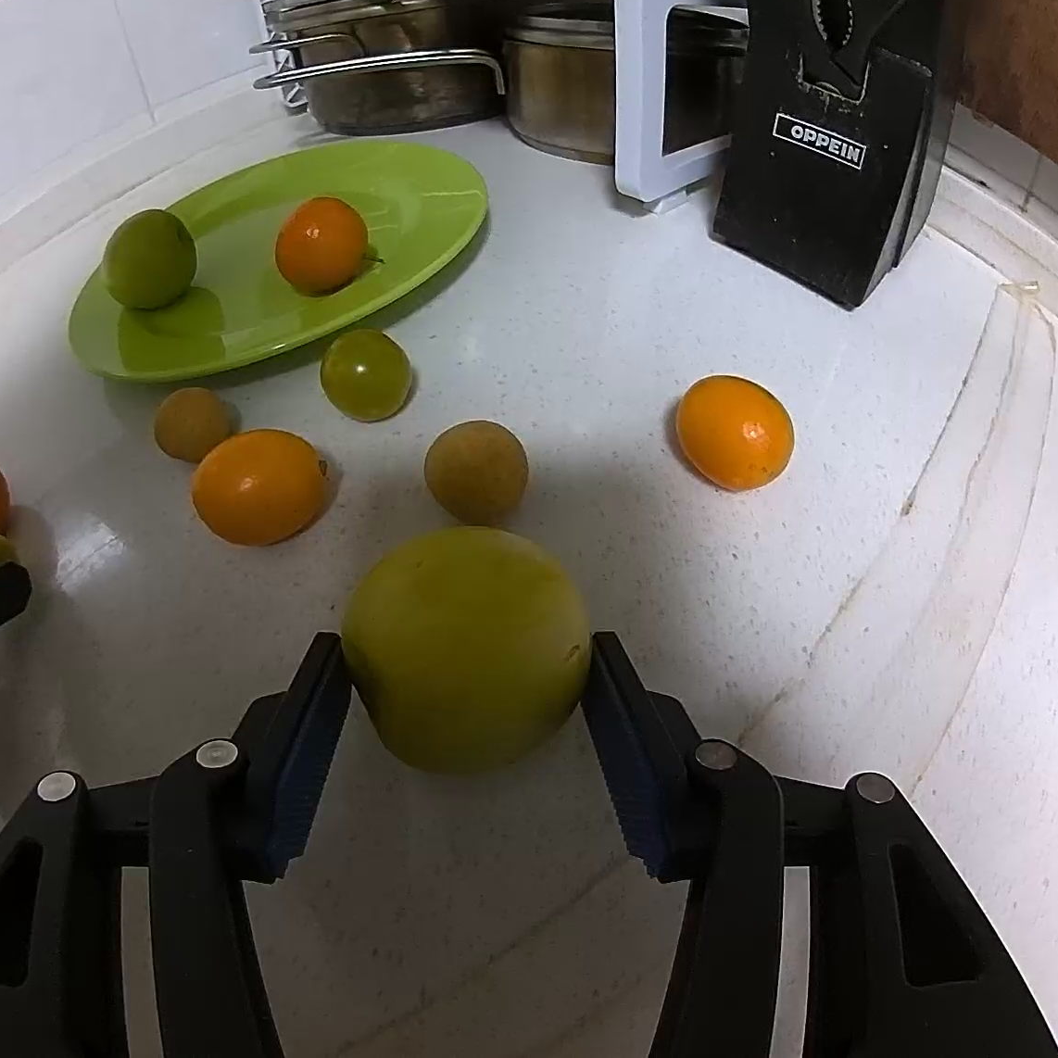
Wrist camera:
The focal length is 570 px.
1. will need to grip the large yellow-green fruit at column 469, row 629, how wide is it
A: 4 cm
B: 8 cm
A
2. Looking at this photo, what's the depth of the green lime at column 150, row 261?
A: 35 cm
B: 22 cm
B
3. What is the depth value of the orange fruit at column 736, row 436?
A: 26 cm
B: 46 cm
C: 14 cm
C
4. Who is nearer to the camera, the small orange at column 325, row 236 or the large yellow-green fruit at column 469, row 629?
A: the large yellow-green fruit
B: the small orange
A
